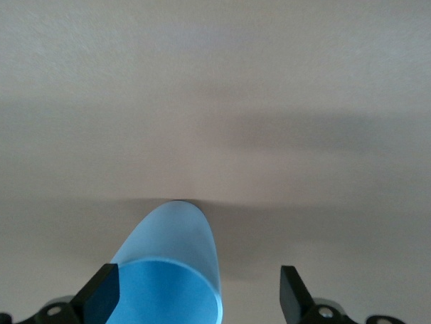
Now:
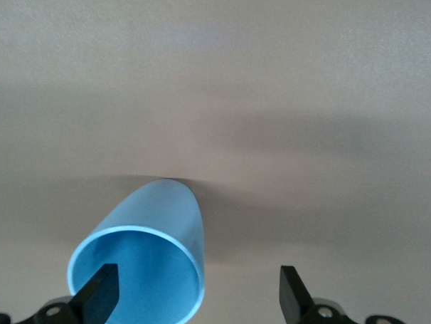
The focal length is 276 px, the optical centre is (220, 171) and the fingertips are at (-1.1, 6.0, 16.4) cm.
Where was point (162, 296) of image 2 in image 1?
[182, 320]
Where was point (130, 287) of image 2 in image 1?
[149, 311]
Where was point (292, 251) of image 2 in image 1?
[303, 258]
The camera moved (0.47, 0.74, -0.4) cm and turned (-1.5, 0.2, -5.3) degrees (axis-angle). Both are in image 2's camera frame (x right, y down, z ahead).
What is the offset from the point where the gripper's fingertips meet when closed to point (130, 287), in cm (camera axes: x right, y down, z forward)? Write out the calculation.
Same point in image 1: (149, 311)
Lens distortion: small
Without the rotation = (149, 311) rotated by (1.5, -0.2, 5.3) degrees = (137, 295)
Shift in y = 295 - 287 = 8 px, too small to triangulate
Estimated depth ~ 19.6 cm
Right of the camera = (x - centre x) * depth / focal length = (130 - 220) * 19.6 / 276 = -6.4 cm
Down from the camera = (y - centre y) * depth / focal length = (287 - 171) * 19.6 / 276 = 8.2 cm
From the fingertips = (right, down, depth) - fingertips = (-6.4, 8.2, 19.6) - (-1.1, 6.0, 16.4) = (-5.3, 2.2, 3.2) cm
Between the fingers? no
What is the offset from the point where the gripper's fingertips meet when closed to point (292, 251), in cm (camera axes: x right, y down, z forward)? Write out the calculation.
Same point in image 1: (303, 258)
Lens distortion: small
Without the rotation = (303, 258) rotated by (1.5, -0.2, 5.3) degrees = (293, 257)
Shift in y = 257 - 251 = 6 px, too small to triangulate
Estimated depth ~ 26.7 cm
Right of the camera = (x - centre x) * depth / focal length = (292 - 220) * 26.7 / 276 = 7.0 cm
Down from the camera = (y - centre y) * depth / focal length = (251 - 171) * 26.7 / 276 = 7.7 cm
From the fingertips = (right, down, depth) - fingertips = (7.0, 7.7, 26.7) - (-1.1, 6.0, 16.4) = (8.1, 1.7, 10.3) cm
Between the fingers? no
